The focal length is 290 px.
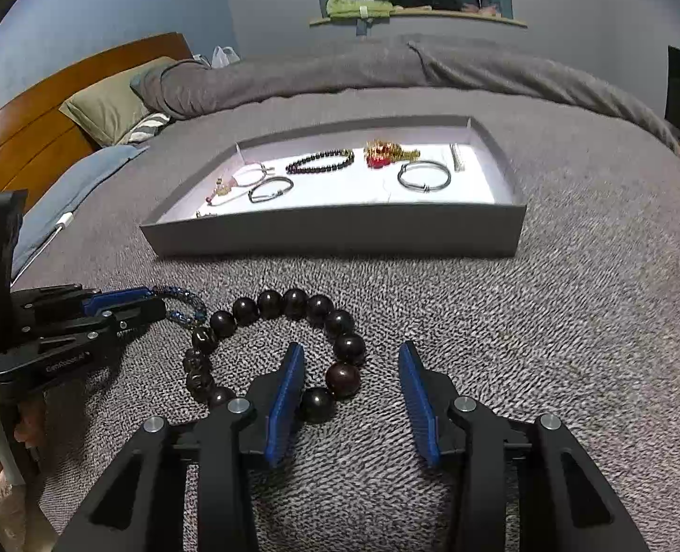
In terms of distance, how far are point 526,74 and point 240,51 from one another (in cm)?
234.0

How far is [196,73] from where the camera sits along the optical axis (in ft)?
2.893

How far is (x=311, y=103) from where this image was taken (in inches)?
22.36

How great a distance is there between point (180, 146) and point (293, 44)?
192.1cm

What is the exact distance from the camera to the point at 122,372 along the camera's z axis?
135mm

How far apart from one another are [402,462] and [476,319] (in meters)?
0.074

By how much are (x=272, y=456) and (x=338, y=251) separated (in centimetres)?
13.3

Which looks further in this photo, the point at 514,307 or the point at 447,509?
the point at 514,307

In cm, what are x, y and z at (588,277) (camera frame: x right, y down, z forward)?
(14.5, 0.0, 12.4)

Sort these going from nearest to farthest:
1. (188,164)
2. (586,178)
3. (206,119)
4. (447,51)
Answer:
(586,178), (188,164), (447,51), (206,119)

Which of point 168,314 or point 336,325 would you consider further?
point 168,314

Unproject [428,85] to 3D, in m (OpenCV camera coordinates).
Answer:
(0.207, -0.455, 0.558)

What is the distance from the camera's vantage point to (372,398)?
0.108m

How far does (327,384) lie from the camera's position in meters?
0.114

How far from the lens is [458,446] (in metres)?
0.060

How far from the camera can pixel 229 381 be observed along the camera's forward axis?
0.410 feet

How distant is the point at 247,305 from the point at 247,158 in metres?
0.266

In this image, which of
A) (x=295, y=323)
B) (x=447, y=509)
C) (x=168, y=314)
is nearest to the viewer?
(x=447, y=509)

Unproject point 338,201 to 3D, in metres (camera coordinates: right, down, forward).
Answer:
(-0.001, -0.061, 0.231)

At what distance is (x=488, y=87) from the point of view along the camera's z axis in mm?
504

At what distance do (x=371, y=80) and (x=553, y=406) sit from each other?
2.448 feet

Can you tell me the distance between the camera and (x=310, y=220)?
0.166m

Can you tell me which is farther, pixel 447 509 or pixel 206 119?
pixel 206 119
